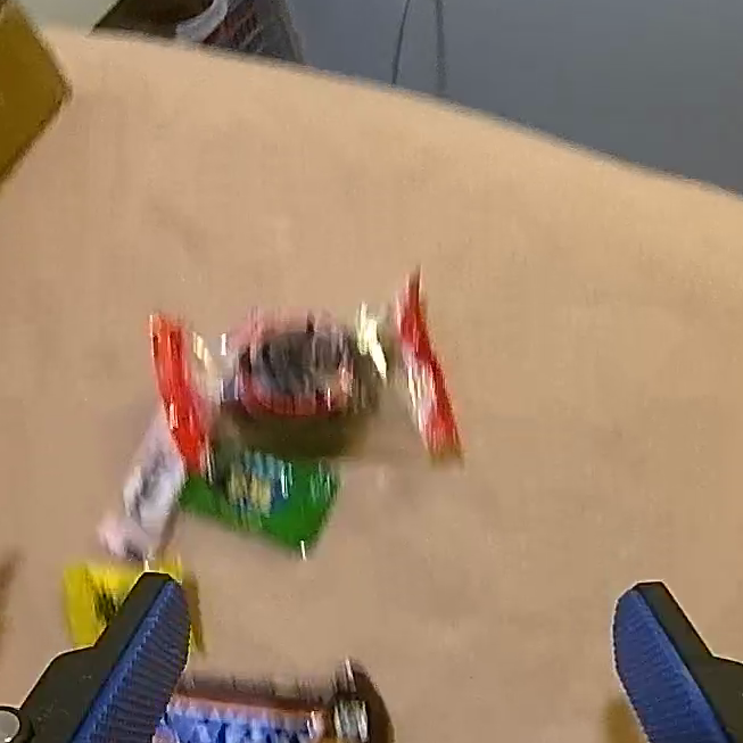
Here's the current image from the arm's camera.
Q1. If the photo were cut along a vertical line running between the green packet at pixel (x=267, y=495) and the yellow packet at pixel (x=97, y=588), which piece would hold the yellow packet at pixel (x=97, y=588), the right or left one?
A1. Left.

Q2. In the horizontal range covered by the yellow packet at pixel (x=97, y=588) and the green packet at pixel (x=267, y=495), is the green packet at pixel (x=267, y=495) at the right or left end?
A2. Right.

